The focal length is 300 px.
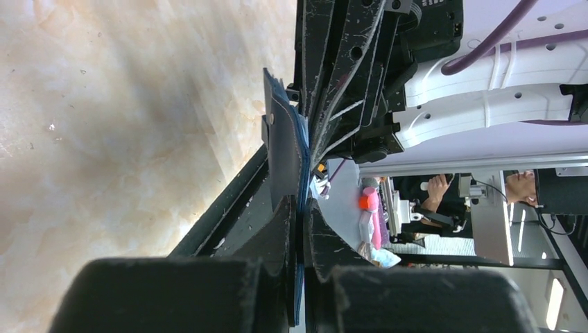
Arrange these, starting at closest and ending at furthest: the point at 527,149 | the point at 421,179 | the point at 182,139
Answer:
the point at 182,139
the point at 527,149
the point at 421,179

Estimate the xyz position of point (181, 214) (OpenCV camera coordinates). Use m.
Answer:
(-0.094, 0.038, 0.238)

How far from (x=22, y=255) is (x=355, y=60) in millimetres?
209

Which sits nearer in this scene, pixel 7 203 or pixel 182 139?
pixel 7 203

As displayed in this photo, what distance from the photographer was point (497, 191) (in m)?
0.959

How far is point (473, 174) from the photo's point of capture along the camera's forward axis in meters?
0.957

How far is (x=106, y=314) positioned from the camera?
0.098 ft

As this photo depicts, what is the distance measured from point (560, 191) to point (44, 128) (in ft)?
3.616

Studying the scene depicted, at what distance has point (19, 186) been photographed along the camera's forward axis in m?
0.143

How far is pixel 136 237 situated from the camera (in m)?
0.200

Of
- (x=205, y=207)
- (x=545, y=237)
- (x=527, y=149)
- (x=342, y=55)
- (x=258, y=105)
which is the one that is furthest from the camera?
(x=545, y=237)

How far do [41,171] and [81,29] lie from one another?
86 millimetres

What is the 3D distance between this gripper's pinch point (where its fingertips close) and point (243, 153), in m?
0.191

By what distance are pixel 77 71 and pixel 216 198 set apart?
0.149 metres

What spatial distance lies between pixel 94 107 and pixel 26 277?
96 mm

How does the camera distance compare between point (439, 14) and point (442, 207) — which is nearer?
point (439, 14)

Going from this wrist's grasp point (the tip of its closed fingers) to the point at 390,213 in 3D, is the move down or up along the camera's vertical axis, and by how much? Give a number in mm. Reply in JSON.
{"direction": "down", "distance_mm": 193}

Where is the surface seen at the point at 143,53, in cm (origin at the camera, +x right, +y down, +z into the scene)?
(-11.2, -8.2, 21.4)

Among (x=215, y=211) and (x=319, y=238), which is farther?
(x=215, y=211)

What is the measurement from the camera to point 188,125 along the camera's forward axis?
0.252 metres

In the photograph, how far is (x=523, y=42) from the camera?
0.284 metres

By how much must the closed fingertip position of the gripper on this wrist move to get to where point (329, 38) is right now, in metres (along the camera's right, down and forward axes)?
(0.020, -0.104, 0.048)

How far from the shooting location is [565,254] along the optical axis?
3663 mm

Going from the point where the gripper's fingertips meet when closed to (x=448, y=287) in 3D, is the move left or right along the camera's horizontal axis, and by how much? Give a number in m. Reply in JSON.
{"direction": "right", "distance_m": 0.016}

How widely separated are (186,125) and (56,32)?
0.103 m

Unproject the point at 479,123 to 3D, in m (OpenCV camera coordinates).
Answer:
(0.233, -0.056, 0.383)

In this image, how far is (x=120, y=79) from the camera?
0.195 meters
